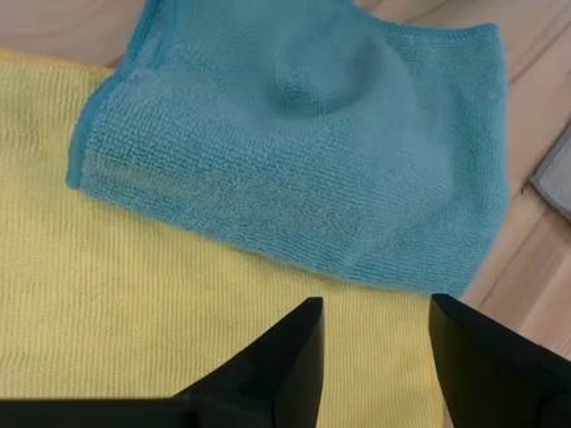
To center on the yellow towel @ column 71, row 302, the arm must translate left.
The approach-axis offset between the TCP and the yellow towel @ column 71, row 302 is 6.1 cm.
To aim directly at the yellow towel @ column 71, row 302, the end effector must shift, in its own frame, down.
